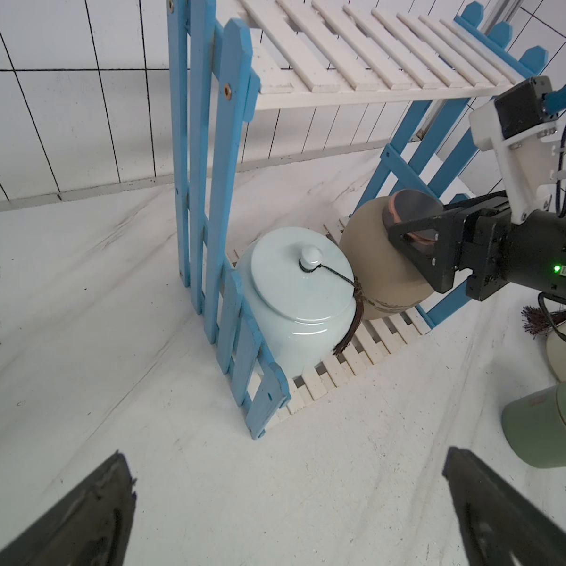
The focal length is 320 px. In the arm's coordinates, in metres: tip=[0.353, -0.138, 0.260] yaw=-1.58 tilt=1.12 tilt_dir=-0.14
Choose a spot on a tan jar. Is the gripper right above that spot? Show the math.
Tan jar: at (368, 254)
Where the gripper would land: (208, 508)
Error right in the picture: about 0.127 m
Error up in the picture: about 0.206 m
Picture right, in the arm's axes = (cos(yaw), sin(yaw)) = (cos(-1.58), sin(-1.58)) = (-0.009, -1.000)
Picture up, in the arm's axes = (-sin(yaw), cos(yaw)) = (1.000, -0.009)
Move = error right * picture right + error up * picture up = 0.127 * (-0.009, -1.000) + 0.206 * (1.000, -0.009) = (0.205, -0.129) m
Goal = tip + move = (0.353, -0.138) + (0.205, -0.129) = (0.558, -0.267) m
Length of the move = sqrt(0.205^2 + (-0.129)^2) = 0.242 m
Lined up (within 0.02 m)? 0.242 >= 0.02, so no
